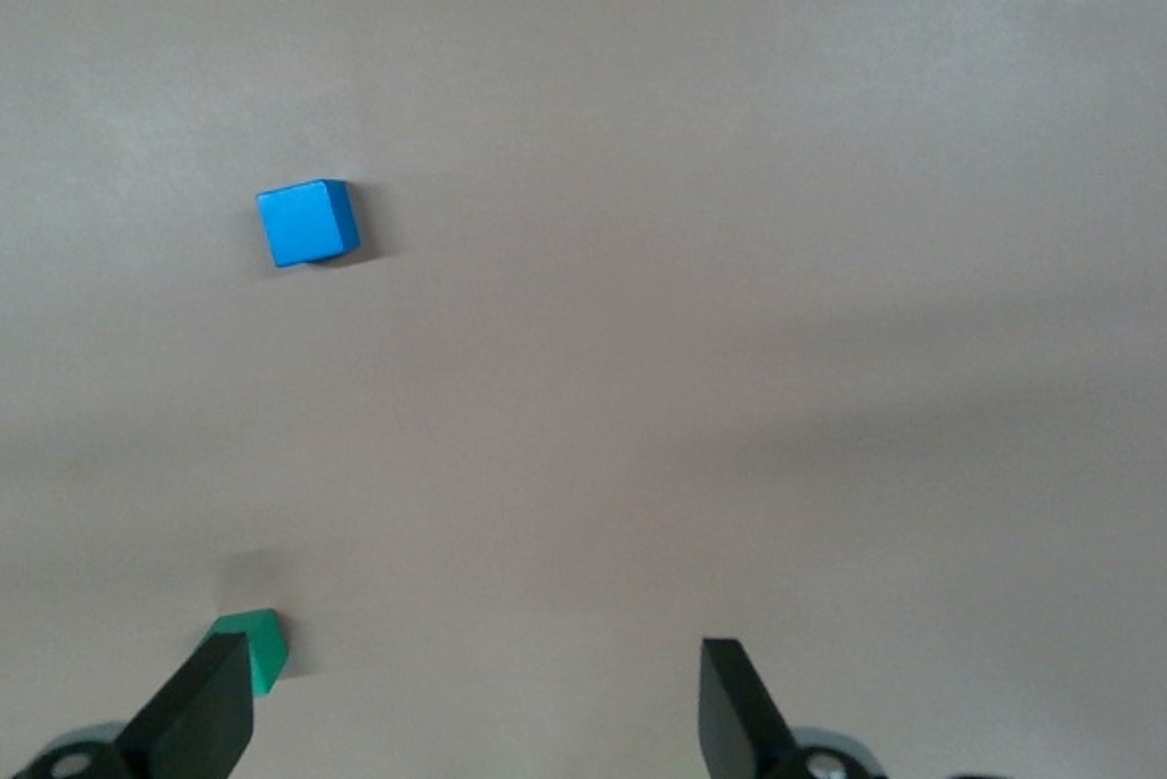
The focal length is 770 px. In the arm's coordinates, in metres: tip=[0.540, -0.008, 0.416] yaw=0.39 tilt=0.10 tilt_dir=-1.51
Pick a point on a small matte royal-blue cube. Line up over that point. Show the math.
Small matte royal-blue cube: at (311, 226)
Where the gripper would land: (531, 342)
Error right in the picture ≈ -0.142 m
Error up in the picture ≈ 0.088 m
Picture right, in the arm's axes = (cos(yaw), sin(yaw)) = (cos(0.39), sin(0.39)) = (0.925, 0.380)
Picture up, in the arm's axes = (-sin(yaw), cos(yaw)) = (-0.380, 0.925)
Move = error right × picture right + error up × picture up = -0.142 × (0.925, 0.380) + 0.088 × (-0.380, 0.925) = (-0.165, 0.027) m
Target = tip + move = (0.540, -0.008) + (-0.165, 0.027) = (0.375, 0.019) m
Length of the move = √((-0.165)² + 0.027²) = 0.167 m
Lined up before the move (within 0.02 m)? 0.167 ≥ 0.02, so no
